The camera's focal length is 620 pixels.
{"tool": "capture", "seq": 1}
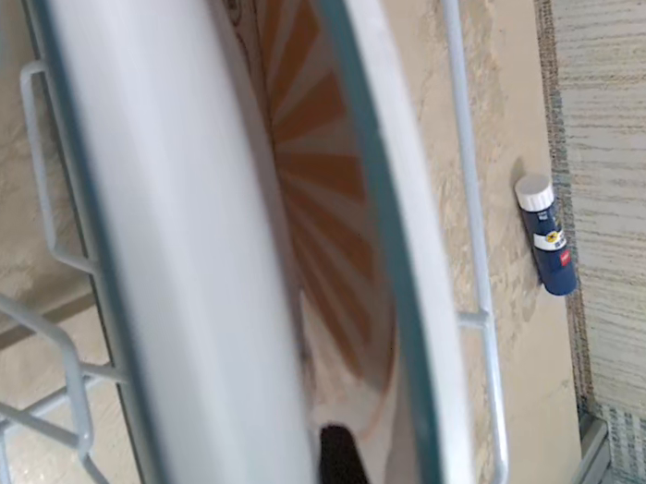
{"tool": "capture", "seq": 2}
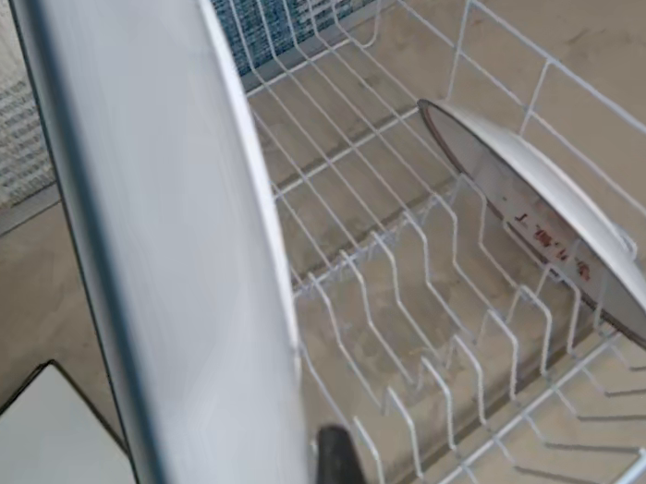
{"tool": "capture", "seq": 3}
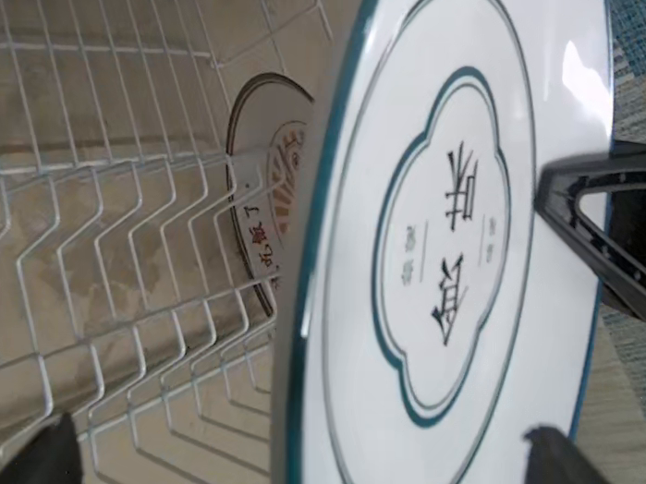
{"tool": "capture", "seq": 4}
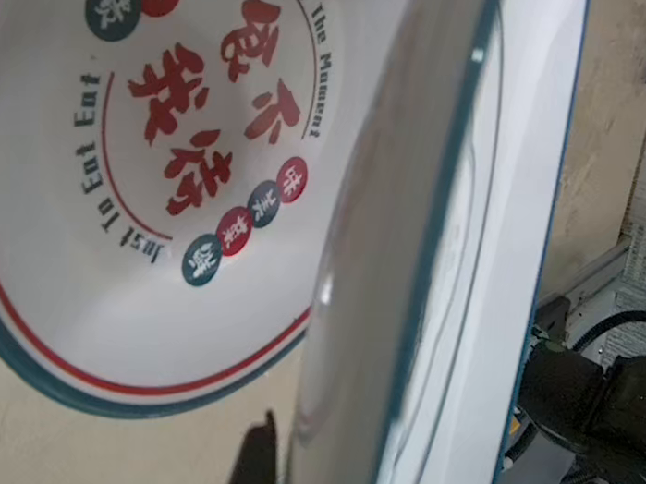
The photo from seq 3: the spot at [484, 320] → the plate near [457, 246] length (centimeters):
3.7
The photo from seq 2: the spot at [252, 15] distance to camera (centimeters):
60.6
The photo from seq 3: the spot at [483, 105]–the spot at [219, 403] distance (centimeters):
35.4
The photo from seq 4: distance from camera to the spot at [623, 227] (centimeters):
80.0
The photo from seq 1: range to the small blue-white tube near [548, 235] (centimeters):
48.3
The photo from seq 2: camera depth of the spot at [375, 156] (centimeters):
55.7
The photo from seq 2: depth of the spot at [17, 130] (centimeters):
54.2
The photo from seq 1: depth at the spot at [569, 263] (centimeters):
50.2
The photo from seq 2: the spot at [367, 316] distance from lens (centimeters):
48.7
